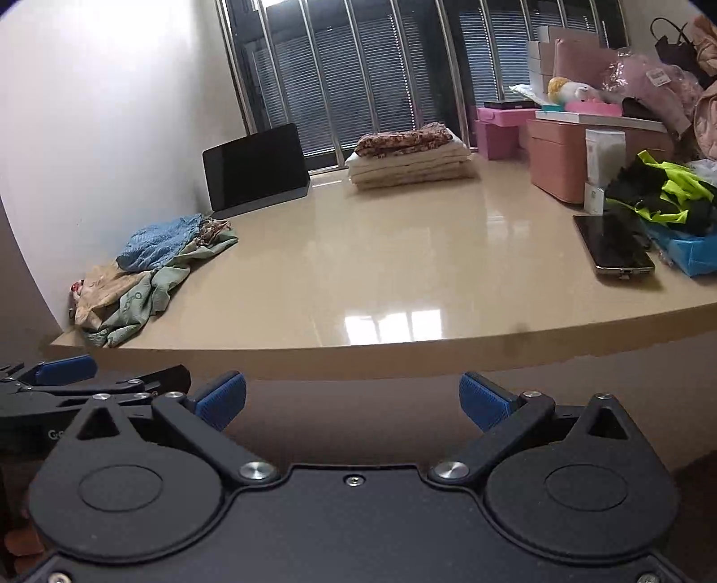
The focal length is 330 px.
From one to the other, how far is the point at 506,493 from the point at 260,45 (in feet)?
3.922

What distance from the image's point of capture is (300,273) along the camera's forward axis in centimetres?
41.6

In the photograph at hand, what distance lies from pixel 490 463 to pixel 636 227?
0.435 metres

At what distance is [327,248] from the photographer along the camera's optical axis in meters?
0.467

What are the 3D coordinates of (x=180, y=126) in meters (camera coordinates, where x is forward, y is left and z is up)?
(0.777, 0.492, 0.474)

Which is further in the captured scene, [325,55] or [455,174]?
[325,55]

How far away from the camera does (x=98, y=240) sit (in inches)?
20.96

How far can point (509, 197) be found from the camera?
510mm

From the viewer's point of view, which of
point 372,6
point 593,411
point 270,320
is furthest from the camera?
point 372,6

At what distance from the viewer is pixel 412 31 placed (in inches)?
29.40

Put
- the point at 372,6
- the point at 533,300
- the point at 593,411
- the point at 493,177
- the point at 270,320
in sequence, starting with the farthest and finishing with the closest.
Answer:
the point at 372,6 > the point at 493,177 > the point at 270,320 > the point at 533,300 > the point at 593,411

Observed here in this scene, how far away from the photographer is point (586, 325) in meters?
0.228

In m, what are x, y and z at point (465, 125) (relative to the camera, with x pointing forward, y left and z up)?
(0.863, -0.336, 0.497)

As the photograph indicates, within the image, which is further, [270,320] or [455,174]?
[455,174]

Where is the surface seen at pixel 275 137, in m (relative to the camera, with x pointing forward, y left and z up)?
(0.830, 0.210, 0.424)

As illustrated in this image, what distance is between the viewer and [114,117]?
0.539m

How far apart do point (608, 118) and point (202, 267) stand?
69.1 centimetres

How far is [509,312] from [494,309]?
0.048ft

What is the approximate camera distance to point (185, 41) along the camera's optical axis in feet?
2.396

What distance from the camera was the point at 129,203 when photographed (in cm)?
61.7

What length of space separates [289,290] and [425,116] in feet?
2.575

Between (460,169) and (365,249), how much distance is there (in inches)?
13.89

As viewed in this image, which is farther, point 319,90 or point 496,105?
point 319,90
